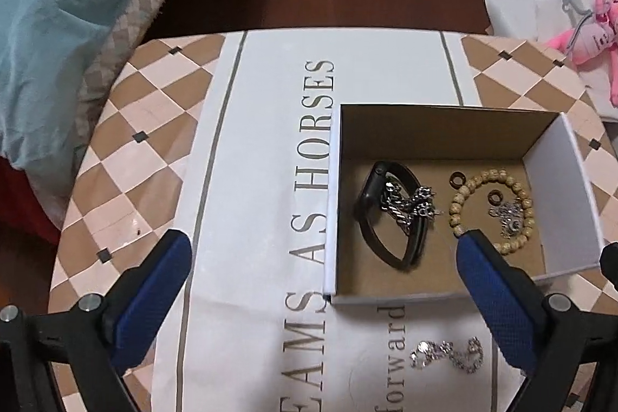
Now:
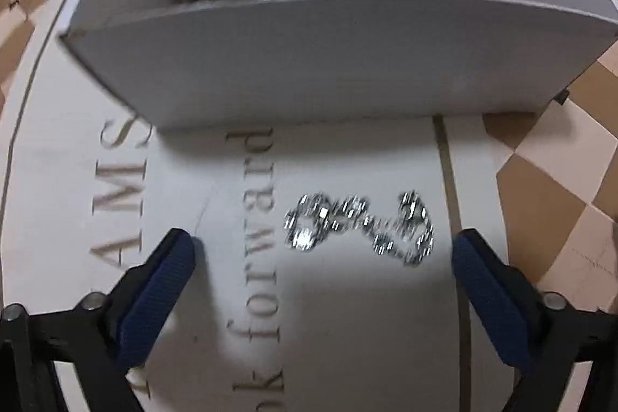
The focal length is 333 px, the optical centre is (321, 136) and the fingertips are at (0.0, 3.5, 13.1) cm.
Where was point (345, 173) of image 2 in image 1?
[442, 329]
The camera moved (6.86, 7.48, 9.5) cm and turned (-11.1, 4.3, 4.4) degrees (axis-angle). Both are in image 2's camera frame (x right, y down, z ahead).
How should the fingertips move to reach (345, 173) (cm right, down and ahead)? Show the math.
Match in image 1: (442, 329)
Lens distortion: too large to triangulate
Depth ≈ 12.6 cm
Right of the camera = (x - centre x) · depth / focal length = (345 - 321) · 12.6 / 333 = 0.9 cm
Down from the camera = (y - centre y) · depth / focal length = (173 - 136) · 12.6 / 333 = 1.4 cm
From the fingertips = (right, down, depth) - fingertips = (0.9, 1.4, 12.6) - (0.0, 3.5, 13.1) = (0.9, -2.1, -0.5) cm
Would closing now pinch that exact spot? no
